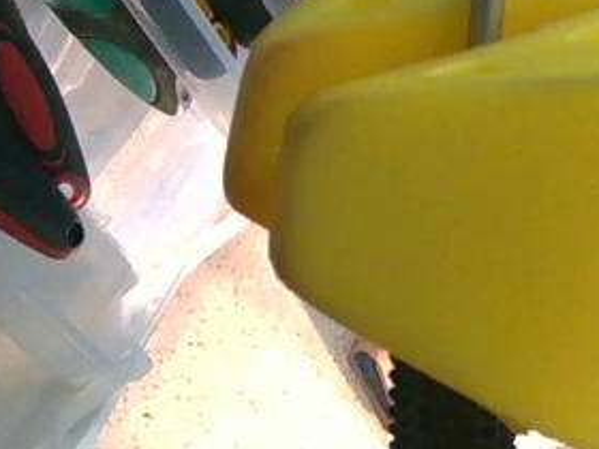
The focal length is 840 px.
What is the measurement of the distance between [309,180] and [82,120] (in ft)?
1.123

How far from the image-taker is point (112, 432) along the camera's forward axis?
35.8cm

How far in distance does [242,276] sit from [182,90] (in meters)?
0.166

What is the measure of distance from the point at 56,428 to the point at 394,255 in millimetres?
212

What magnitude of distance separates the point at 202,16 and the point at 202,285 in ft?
0.638

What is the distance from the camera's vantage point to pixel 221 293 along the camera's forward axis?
0.436 metres

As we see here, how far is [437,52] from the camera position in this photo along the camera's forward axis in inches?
2.78

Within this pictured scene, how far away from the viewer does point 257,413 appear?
433 mm

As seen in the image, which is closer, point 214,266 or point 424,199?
point 424,199

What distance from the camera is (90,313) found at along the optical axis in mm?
261

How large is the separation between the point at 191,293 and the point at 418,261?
362 millimetres

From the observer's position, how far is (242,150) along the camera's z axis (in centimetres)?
7.3

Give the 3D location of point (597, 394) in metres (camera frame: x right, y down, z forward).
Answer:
(0.022, 0.012, 0.058)

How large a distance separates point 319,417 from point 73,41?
0.772ft

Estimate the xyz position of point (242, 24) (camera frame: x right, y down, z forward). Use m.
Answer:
(-0.017, -0.064, 0.275)

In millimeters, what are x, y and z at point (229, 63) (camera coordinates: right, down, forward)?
(-20, -50, 265)

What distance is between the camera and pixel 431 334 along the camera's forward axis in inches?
2.43

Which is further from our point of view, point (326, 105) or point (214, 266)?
point (214, 266)

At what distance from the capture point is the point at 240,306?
0.444 metres

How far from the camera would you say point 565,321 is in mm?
58
